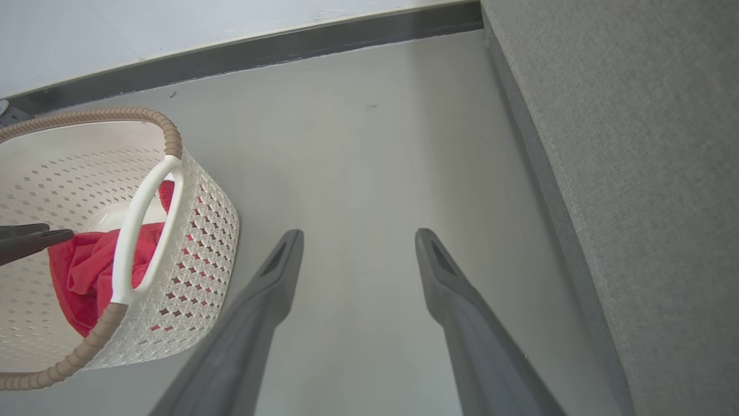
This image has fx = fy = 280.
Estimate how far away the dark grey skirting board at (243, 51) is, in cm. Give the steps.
Actual size ≈ 4.4 cm
Edges: (242, 41), (247, 68)
Size in pixels = sqrt((247 - 242)^2 + (68 - 41)^2) = 27 px
Depth = focal length * actual size / size in pixels = 280 * 4.4 / 27 = 45.6 cm
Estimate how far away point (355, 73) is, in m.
0.46
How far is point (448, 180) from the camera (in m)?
0.37
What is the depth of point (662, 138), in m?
0.12
